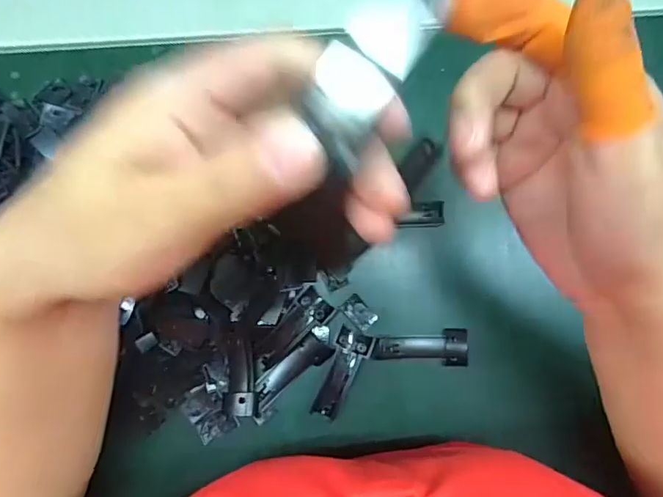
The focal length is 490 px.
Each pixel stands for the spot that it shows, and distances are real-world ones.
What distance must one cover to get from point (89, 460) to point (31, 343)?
11.6 centimetres

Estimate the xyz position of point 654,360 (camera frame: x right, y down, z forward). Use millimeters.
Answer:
(139, 48, 204)

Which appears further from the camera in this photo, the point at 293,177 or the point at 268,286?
the point at 268,286

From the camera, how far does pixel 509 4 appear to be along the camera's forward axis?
166 mm

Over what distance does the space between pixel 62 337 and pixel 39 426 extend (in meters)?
0.053

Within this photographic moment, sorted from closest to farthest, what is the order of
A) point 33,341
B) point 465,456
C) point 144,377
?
point 33,341 < point 465,456 < point 144,377

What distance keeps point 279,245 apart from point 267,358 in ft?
0.247

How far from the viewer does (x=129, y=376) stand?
1.061ft

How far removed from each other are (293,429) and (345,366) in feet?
0.181

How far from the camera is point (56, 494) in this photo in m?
0.260

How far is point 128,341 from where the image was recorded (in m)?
0.320

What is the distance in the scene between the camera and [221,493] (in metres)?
0.232

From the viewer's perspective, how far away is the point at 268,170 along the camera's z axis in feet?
0.460

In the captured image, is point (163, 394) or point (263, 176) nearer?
point (263, 176)

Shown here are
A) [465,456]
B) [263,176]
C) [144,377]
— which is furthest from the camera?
[144,377]

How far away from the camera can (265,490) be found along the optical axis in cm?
22.5

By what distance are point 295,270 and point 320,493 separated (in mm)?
147

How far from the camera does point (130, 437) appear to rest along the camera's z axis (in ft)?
1.068

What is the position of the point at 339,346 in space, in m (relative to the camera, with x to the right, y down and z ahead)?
(0.006, 0.064, 0.324)

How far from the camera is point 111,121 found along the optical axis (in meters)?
0.145

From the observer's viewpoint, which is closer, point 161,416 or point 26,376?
point 26,376

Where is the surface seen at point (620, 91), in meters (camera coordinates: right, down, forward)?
(0.090, -0.049, 0.148)

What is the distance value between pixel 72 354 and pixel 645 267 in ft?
0.779
